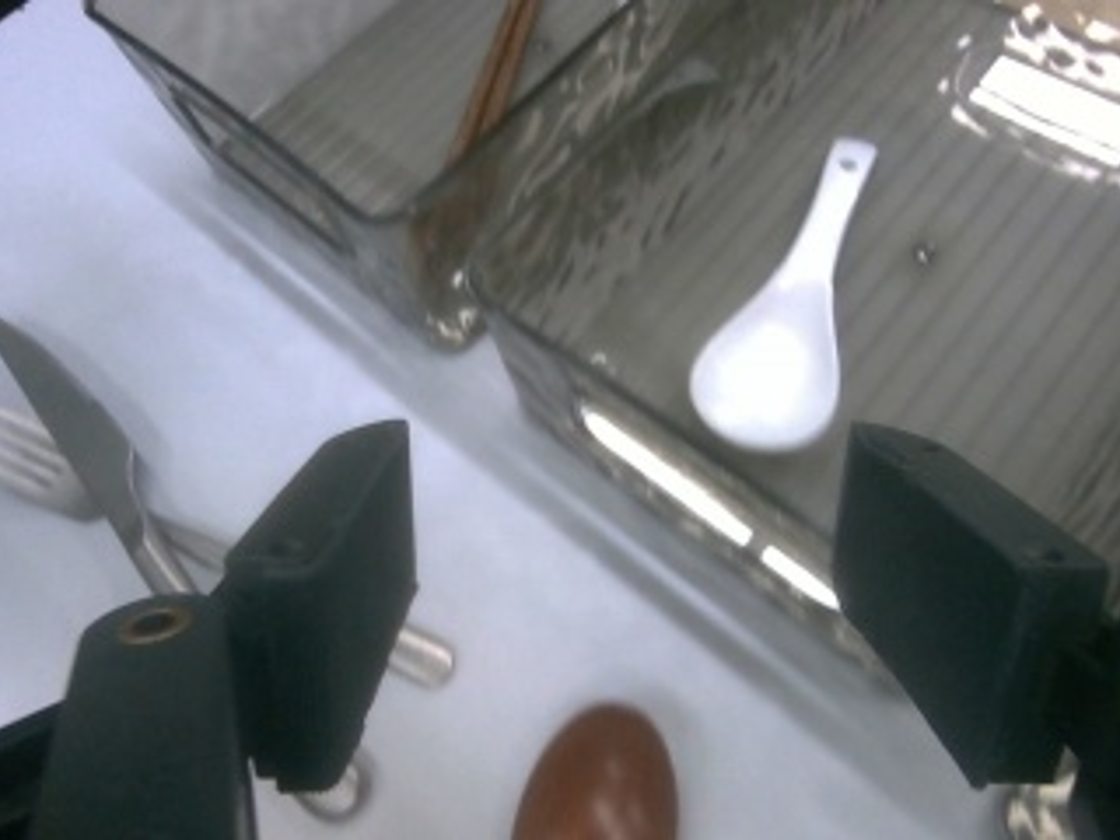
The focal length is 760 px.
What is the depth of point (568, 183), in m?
0.20
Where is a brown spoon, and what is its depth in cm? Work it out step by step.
Pixel: (600, 789)
Opposite edges: (533, 771), (670, 771)
Span in pixels = 670 - 533 = 137 px
Physical span: about 3.6 cm
Distance = focal length * physical span / span in pixels = 760 * 3.6 / 137 = 20.0 cm
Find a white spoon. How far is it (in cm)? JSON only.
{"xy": [764, 372], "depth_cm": 22.9}
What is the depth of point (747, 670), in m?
0.22
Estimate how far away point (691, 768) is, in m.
0.21
